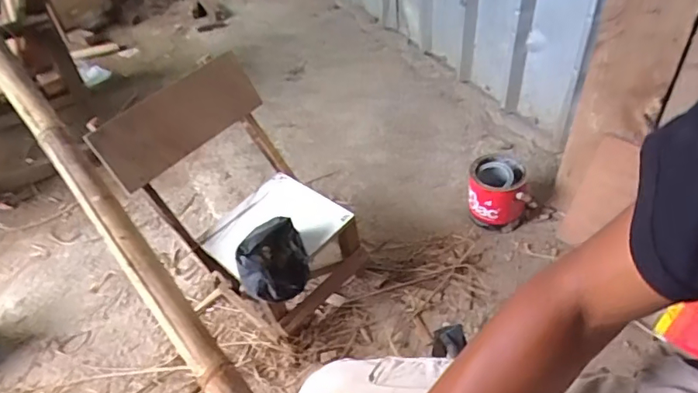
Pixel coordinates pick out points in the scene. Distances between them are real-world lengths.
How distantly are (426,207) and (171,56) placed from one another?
127.8 centimetres

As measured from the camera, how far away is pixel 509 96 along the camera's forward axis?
1881 mm

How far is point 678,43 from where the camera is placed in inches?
42.90

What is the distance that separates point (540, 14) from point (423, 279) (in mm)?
939

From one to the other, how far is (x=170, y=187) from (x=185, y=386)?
68.9cm

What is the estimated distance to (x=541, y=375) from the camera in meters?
0.395

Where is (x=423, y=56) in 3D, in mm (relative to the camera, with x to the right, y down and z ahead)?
(308, -582, 2138)

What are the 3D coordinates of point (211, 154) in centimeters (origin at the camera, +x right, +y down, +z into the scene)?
(-46.4, -14.0, 173.4)

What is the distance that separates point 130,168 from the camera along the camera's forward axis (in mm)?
1120

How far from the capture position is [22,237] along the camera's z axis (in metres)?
1.559

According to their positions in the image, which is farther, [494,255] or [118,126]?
[494,255]

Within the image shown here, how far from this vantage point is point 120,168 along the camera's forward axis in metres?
1.113

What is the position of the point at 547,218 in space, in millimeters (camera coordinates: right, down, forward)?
(555, 62, 1440)

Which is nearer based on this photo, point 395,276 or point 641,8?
point 641,8

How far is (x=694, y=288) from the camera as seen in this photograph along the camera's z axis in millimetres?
310

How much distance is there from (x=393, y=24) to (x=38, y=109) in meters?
1.587

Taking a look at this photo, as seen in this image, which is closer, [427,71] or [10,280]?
[10,280]

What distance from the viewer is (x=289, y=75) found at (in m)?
2.057

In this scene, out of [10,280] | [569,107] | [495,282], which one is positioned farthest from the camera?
[569,107]

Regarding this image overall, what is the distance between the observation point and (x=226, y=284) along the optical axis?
4.332ft

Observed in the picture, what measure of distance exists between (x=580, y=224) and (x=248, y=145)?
3.562 ft

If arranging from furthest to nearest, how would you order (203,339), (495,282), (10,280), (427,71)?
(427,71)
(10,280)
(495,282)
(203,339)

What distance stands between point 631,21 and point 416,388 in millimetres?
975
